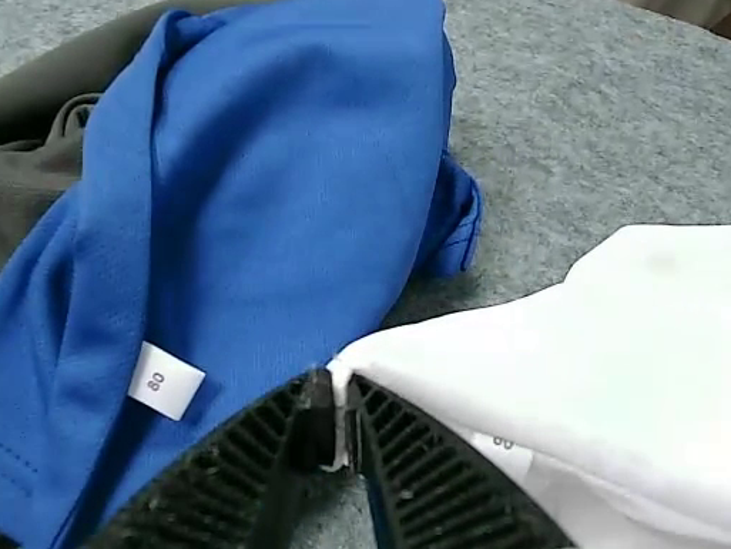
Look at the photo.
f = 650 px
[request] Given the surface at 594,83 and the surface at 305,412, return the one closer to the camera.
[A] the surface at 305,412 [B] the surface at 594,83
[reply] [A]
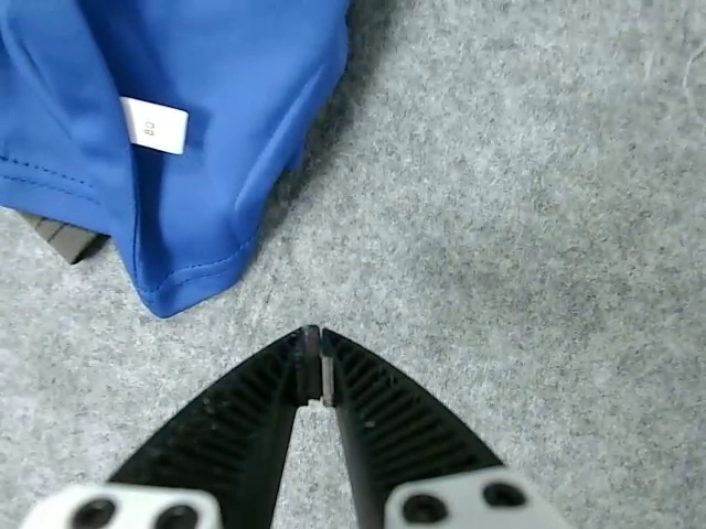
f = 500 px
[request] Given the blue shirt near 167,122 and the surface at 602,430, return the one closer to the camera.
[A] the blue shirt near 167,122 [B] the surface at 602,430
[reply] [A]
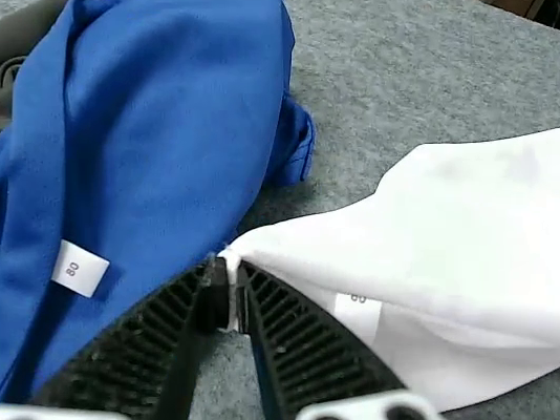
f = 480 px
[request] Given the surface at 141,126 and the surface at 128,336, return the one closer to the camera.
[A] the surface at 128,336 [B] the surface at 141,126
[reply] [A]
